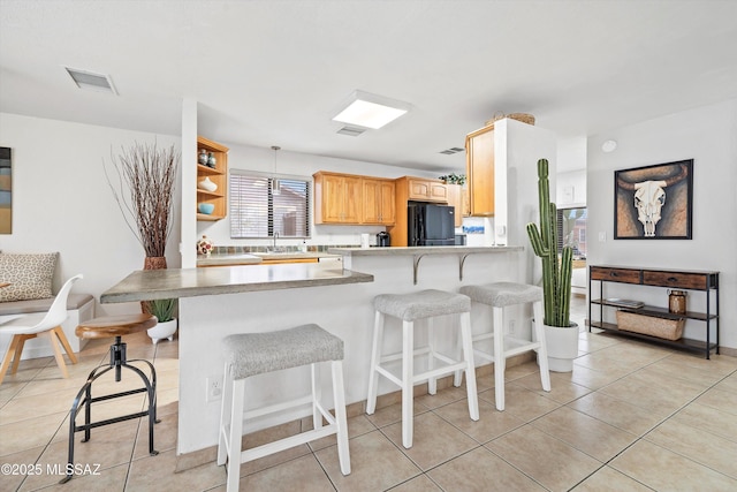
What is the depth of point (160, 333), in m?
3.500
